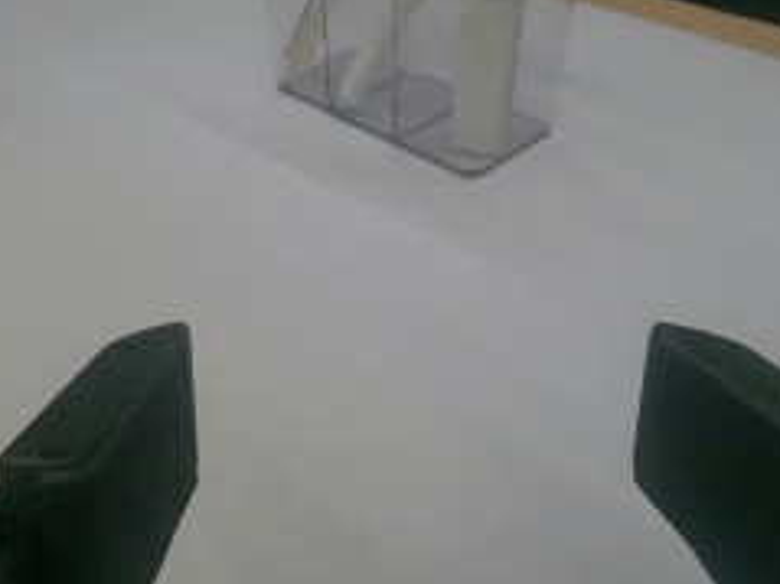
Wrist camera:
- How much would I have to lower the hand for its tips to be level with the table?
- 7.3 cm
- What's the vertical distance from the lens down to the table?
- 15.6 cm
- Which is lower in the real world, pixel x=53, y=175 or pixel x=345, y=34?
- pixel x=53, y=175
